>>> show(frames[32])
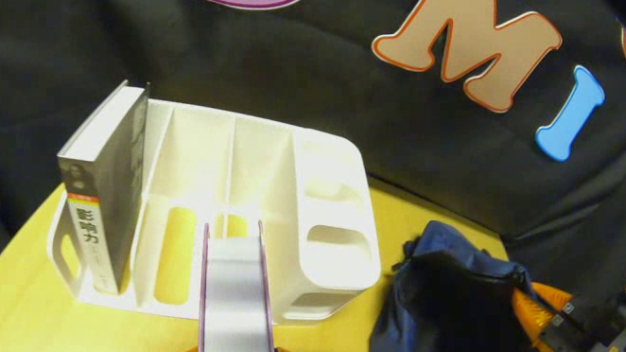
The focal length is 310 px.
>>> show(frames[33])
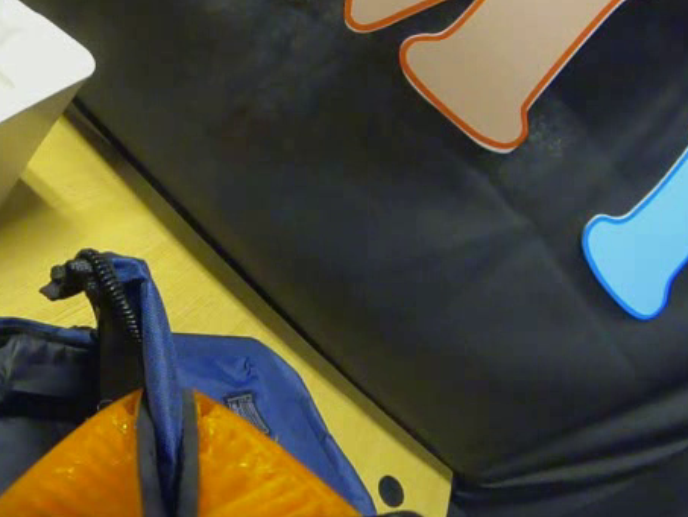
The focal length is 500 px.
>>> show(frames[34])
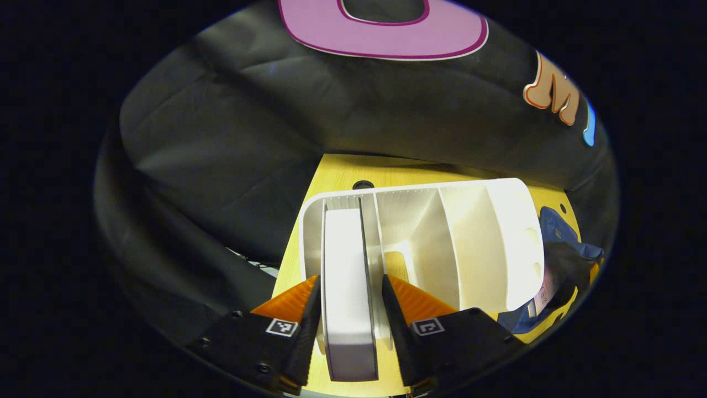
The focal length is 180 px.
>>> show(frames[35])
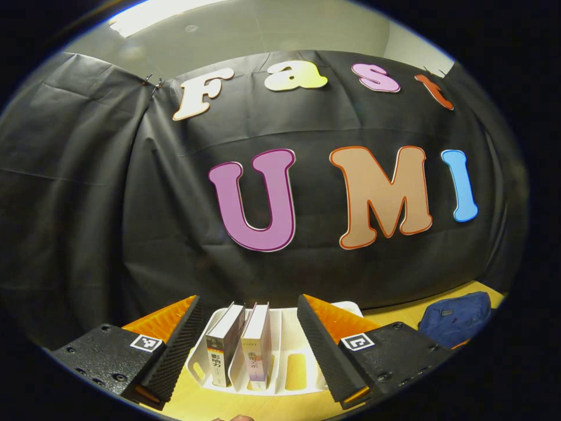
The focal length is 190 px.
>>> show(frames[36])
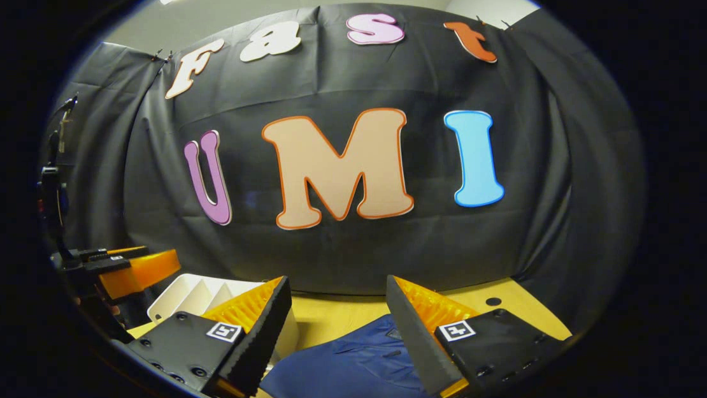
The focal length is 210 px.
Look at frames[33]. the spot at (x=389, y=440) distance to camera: 27 in
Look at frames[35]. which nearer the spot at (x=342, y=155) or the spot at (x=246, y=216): the spot at (x=342, y=155)
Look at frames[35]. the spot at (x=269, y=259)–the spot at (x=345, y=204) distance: 11 in
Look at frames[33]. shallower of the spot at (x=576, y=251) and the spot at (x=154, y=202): the spot at (x=576, y=251)
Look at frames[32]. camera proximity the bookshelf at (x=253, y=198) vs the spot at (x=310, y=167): the spot at (x=310, y=167)
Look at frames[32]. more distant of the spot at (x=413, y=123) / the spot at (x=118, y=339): the spot at (x=413, y=123)
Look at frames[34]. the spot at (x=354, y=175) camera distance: 17 in
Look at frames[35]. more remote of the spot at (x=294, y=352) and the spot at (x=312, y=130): the spot at (x=312, y=130)
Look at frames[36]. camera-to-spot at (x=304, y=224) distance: 21 in
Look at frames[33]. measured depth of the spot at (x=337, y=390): 26 in
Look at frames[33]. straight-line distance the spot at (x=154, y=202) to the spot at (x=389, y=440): 20 in
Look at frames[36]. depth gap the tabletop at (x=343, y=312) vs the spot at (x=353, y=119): 4 in
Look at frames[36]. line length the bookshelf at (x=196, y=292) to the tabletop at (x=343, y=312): 17 in
